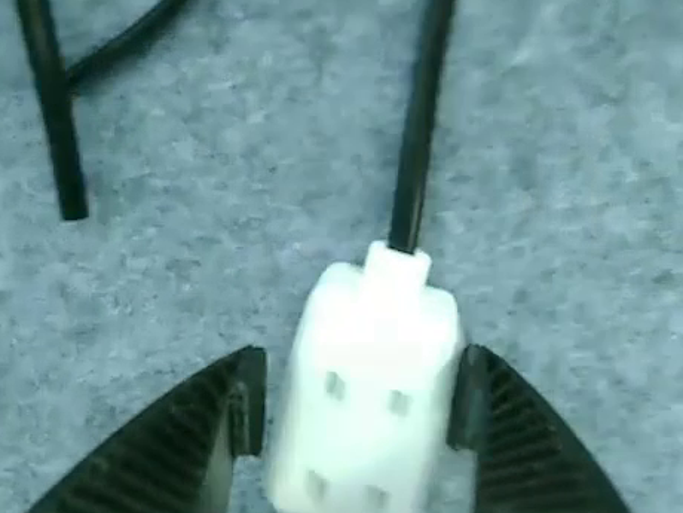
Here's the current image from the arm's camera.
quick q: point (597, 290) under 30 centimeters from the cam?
yep
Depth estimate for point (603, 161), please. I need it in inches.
roughly 5.0 inches
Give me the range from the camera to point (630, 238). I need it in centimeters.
roughly 13.2 centimeters
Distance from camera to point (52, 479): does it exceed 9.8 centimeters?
yep
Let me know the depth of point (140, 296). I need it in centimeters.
roughly 14.3 centimeters
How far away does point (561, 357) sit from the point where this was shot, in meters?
roughly 0.142 meters
